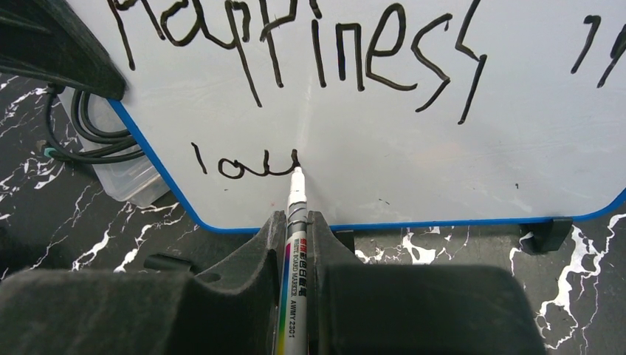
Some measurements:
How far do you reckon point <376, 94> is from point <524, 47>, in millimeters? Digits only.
64

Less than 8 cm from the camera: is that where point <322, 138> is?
No

